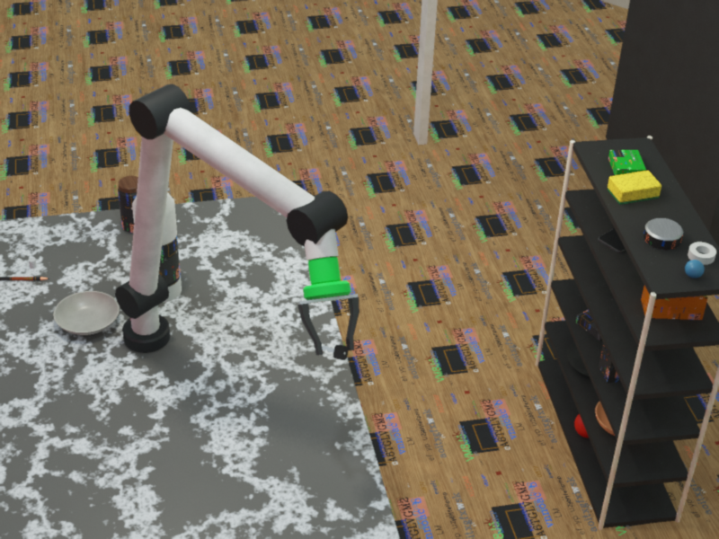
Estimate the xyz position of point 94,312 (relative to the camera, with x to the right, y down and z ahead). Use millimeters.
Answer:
(-572, 92, 2639)

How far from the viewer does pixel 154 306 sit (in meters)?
2.50

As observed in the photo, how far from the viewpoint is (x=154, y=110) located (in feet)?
6.92

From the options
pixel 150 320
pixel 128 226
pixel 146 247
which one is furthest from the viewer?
pixel 128 226

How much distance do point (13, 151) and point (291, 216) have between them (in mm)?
2578

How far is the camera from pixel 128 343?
8.342ft

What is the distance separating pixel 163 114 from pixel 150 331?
1.912 feet

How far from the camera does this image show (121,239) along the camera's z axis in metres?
2.85

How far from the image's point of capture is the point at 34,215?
411.9cm

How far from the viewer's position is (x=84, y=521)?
2.19 m

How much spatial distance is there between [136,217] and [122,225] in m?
0.56

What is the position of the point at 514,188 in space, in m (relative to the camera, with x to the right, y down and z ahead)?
(0.549, -0.288, 4.325)

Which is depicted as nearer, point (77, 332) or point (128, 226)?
point (77, 332)

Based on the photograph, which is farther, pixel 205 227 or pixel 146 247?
pixel 205 227

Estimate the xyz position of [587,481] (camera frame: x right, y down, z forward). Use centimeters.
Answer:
(60.1, 55.8, 322.2)

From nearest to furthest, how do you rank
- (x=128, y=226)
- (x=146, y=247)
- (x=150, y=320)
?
1. (x=146, y=247)
2. (x=150, y=320)
3. (x=128, y=226)

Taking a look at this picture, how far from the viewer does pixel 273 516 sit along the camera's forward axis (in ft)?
7.26

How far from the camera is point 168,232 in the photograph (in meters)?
2.57

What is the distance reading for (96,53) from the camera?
16.467ft

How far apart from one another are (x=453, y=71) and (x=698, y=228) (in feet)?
7.53

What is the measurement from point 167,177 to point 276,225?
678 mm

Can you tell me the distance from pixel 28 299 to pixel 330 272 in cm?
87.0

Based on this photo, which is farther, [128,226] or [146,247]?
[128,226]
